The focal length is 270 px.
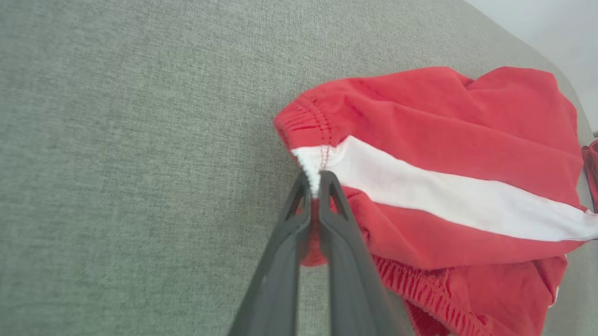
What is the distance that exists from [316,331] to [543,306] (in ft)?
0.60

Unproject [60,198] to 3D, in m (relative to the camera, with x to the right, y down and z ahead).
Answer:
(-0.092, 0.012, 0.104)

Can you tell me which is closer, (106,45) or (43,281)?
(43,281)

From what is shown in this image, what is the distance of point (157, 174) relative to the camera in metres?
0.12

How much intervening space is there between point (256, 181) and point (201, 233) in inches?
1.39

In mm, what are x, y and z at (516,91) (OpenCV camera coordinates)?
(187, -66, 217)

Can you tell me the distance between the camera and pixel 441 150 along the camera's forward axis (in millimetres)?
156

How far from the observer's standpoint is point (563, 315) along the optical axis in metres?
0.25

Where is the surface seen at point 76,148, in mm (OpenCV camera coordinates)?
(-90, -8, 110)

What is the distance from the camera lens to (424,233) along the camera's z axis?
13.7cm

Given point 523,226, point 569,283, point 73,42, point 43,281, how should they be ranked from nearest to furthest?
point 43,281 < point 73,42 < point 523,226 < point 569,283

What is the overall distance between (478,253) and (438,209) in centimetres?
4.0

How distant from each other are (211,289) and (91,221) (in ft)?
0.18

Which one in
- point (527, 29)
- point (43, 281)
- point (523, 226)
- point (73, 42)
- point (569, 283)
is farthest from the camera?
point (527, 29)

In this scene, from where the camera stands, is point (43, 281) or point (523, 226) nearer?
point (43, 281)

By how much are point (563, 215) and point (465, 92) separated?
0.12 meters

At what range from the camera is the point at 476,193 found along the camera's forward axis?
0.524 ft

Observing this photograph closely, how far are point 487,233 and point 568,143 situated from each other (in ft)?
0.47

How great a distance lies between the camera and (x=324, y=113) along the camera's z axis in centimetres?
12.6

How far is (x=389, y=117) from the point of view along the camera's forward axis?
143mm

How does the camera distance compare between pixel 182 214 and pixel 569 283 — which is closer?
pixel 182 214

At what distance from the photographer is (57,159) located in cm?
10.7

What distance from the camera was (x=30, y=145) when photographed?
104 mm
